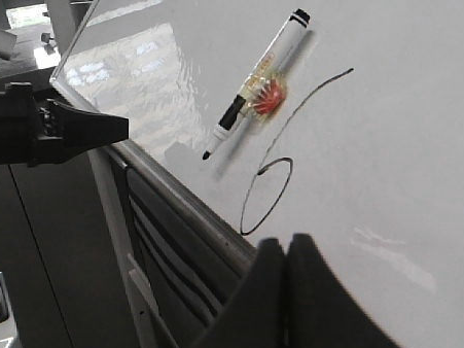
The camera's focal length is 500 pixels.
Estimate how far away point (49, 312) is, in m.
1.121
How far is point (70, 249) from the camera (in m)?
1.108
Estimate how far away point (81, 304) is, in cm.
115.6
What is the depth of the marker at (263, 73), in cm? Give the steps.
Physical size ≈ 14.0 cm
Edge pixels: (204, 158), (306, 13)
Size in the image = sqrt((306 - 204)^2 + (158 - 13)^2) = 177 px
Distance = focal length * physical size / size in the image = 500 * 14.0 / 177 = 39.5 cm
